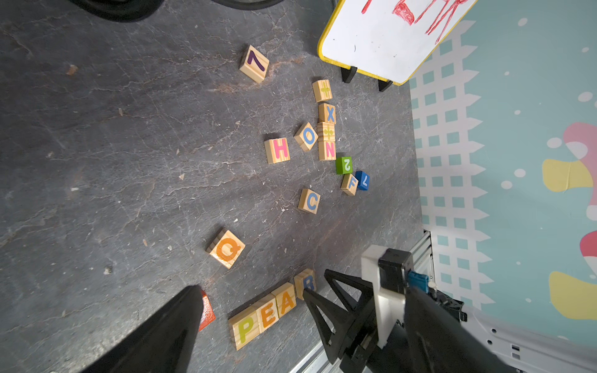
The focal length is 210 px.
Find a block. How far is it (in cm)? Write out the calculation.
Location: (256, 64)
Opposite edges: (247, 75), (262, 54)
Apparent size = √((262 − 247)² + (75 − 54)²) = 26 px
Physical size ≈ 3.4 cm
Depth = focal length × physical size / apparent size = 210 × 3.4 / 26 = 27.5 cm
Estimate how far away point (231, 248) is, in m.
0.23
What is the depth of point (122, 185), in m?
0.18
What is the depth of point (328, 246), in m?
0.36
